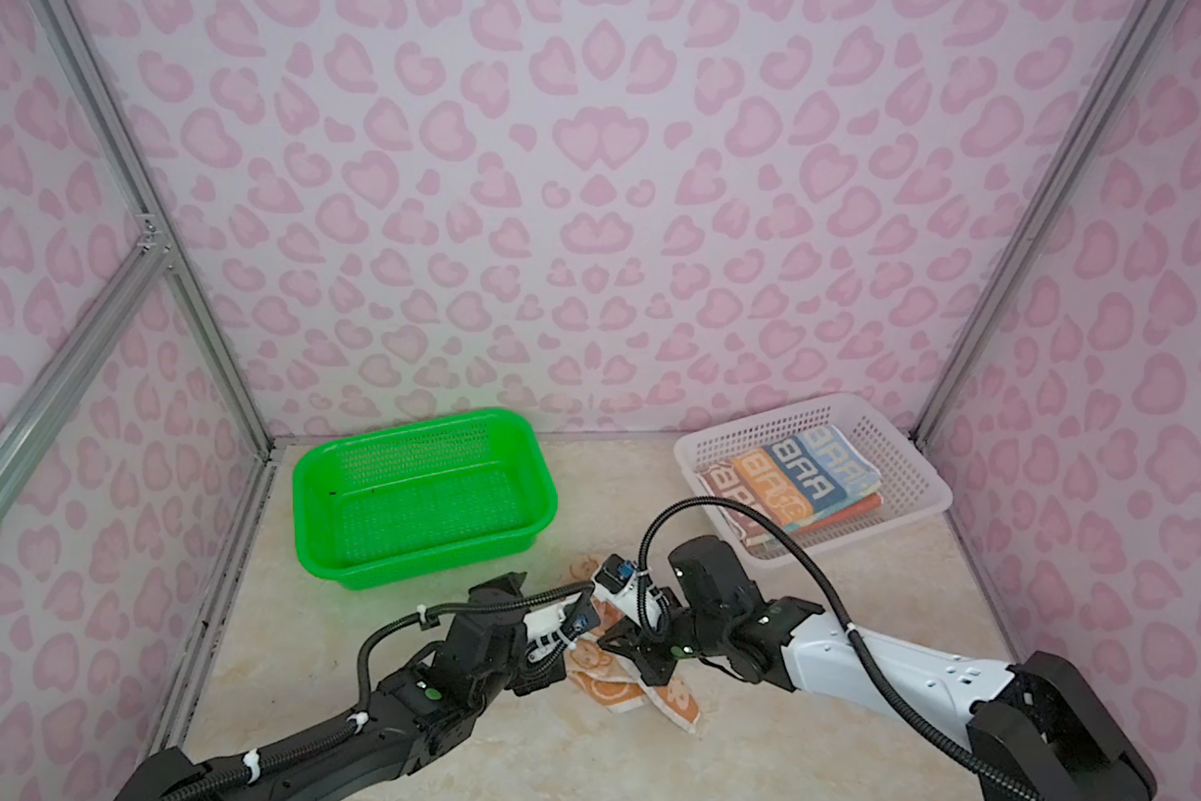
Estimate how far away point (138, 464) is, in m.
0.941
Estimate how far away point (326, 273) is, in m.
1.022
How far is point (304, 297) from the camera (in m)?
1.052
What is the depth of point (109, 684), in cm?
87.1
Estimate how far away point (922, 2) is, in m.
0.777
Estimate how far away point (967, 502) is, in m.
1.158
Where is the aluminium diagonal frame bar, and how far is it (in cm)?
(152, 265), 89.6 cm
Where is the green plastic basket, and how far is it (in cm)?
(372, 508), 113.6 cm
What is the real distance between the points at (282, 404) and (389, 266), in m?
0.354
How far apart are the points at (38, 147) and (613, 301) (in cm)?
72.9
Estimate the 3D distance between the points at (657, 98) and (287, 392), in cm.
74.3
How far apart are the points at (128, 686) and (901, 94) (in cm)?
123.2
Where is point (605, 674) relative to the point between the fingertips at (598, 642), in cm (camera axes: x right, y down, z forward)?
1.4, 5.6, 6.8
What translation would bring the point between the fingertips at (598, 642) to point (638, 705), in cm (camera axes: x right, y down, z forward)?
5.5, 8.8, 3.7
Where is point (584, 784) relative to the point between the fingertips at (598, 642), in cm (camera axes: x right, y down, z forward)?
-1.7, 17.6, -0.1
